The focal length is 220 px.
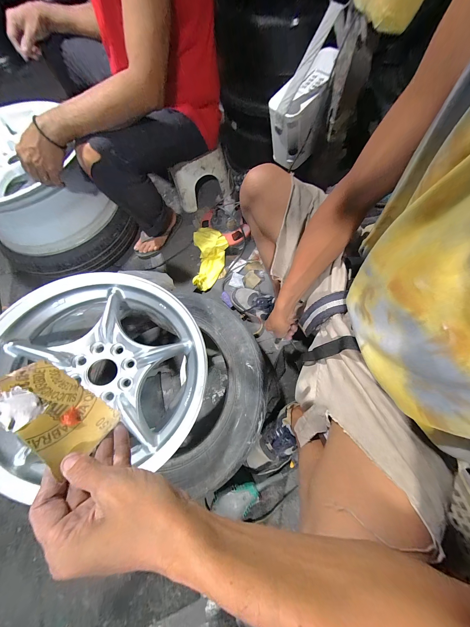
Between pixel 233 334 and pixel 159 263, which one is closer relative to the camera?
pixel 233 334

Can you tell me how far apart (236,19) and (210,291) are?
696mm

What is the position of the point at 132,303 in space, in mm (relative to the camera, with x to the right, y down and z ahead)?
(-245, -23, 514)

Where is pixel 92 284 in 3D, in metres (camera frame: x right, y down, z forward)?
(-0.303, -0.061, 0.459)

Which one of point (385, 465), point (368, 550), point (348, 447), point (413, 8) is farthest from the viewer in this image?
point (413, 8)

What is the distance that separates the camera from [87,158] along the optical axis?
0.48 metres

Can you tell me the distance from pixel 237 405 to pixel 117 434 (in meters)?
0.35

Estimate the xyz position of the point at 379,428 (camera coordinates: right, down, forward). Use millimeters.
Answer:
(196, 155, 291)

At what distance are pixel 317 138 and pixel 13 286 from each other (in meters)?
1.25

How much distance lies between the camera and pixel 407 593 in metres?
0.16

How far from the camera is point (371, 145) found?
26.7 cm

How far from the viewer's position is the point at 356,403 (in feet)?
1.05

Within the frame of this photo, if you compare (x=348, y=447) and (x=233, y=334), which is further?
(x=233, y=334)

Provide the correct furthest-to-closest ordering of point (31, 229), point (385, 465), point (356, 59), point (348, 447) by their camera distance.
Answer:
point (31, 229)
point (356, 59)
point (348, 447)
point (385, 465)

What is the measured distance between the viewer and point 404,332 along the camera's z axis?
0.25 meters

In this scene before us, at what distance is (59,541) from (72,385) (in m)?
0.13

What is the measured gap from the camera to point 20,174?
62.3cm

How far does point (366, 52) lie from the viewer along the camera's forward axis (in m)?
0.44

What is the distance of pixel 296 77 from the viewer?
0.50 m

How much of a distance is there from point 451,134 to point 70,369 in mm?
602

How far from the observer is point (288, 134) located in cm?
57.8

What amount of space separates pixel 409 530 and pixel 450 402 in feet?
0.46

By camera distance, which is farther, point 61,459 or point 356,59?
point 356,59
